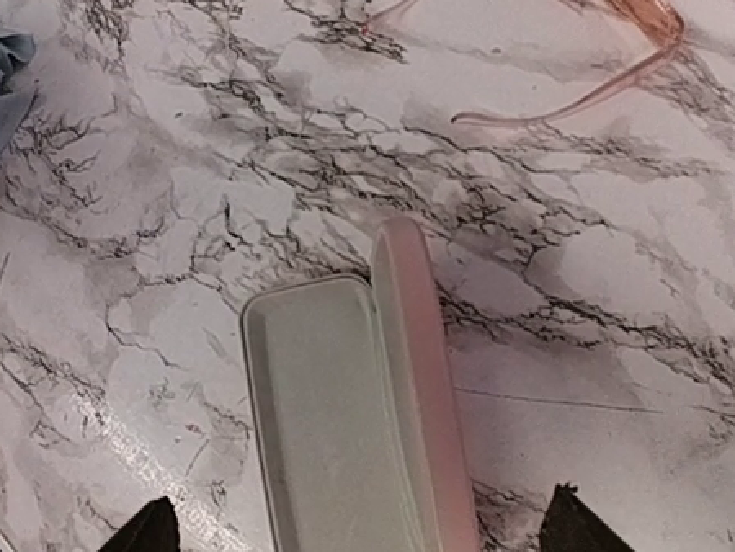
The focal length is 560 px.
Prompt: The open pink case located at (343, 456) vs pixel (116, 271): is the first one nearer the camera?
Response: Yes.

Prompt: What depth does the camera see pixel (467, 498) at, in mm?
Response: 178

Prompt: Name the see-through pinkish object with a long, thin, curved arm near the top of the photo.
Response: A pair of glasses

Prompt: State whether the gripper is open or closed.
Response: The gripper is open.

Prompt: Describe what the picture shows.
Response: An open pink case with a pale grey interior lies on a marble-patterned surface between two dark gripper fingertips, with part of a pair of pinkish glasses at the top and a bit of blue-grey material at the left edge.

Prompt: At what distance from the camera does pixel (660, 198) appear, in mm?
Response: 278

